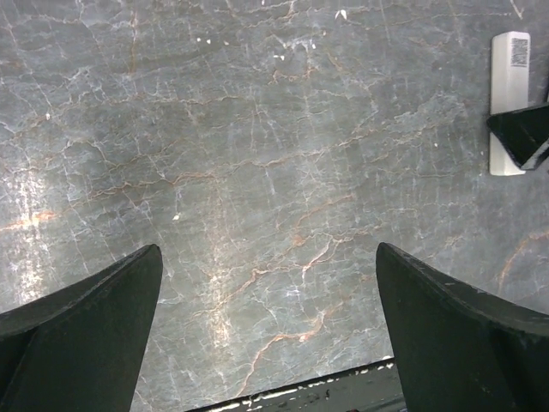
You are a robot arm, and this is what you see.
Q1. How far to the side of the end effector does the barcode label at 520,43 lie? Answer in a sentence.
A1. The left-right offset of the barcode label at 520,43 with respect to the end effector is 26.2 cm right.

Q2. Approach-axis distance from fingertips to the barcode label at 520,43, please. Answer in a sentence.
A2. The barcode label at 520,43 lies ahead of the gripper tips, along the gripper axis, by 29.2 cm.

